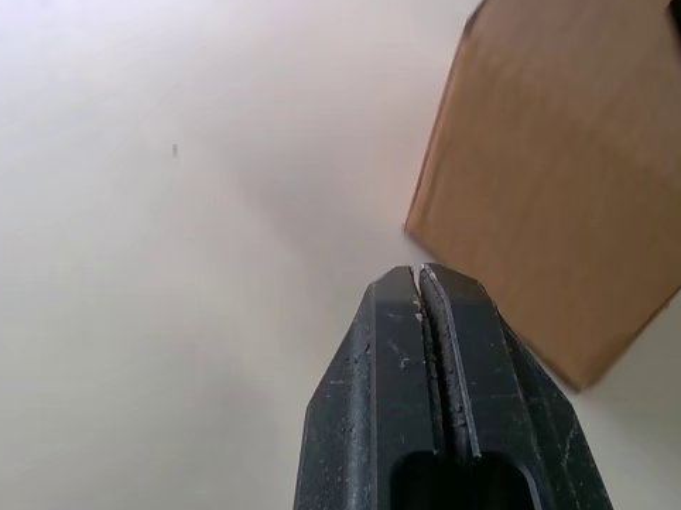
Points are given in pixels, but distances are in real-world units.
Input: distance between the point at (435, 139) and the point at (475, 247)?
Output: approximately 32 mm
Input: distance between the point at (192, 185) and the point at (606, 158)?
Output: approximately 113 mm
Input: distance between the point at (451, 236) and the point at (512, 276)?
Output: approximately 20 mm
Input: By what amount is the point at (192, 185) deeper than the point at (435, 139)?
Output: approximately 22 mm
Input: Which is the more faraway one, the point at (451, 236) or the point at (606, 158)?
Output: the point at (451, 236)
Input: How far back from the lens is the point at (512, 276)?
Output: approximately 147 mm
Input: How far is the point at (253, 204) from where the picture was taken?
Output: approximately 164 mm
Input: Camera distance of the point at (475, 247)?
Output: approximately 152 mm
